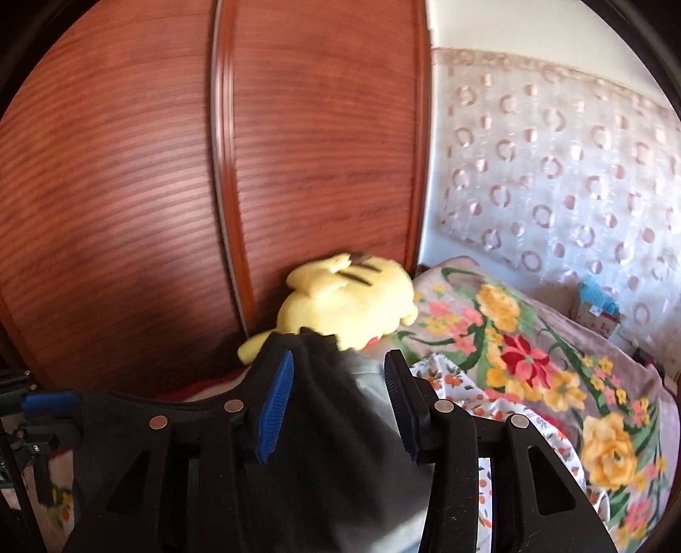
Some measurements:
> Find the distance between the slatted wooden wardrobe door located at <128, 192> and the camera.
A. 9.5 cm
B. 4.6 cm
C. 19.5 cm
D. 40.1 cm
D.
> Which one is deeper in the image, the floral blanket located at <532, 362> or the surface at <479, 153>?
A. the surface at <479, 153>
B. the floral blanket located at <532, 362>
A.
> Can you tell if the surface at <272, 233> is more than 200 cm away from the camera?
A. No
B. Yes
A.
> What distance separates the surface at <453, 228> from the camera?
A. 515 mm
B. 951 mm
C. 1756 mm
C.
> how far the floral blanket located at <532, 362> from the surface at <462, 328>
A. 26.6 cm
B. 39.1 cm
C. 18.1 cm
A.
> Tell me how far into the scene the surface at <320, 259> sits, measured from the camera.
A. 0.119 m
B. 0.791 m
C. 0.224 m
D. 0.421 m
B.
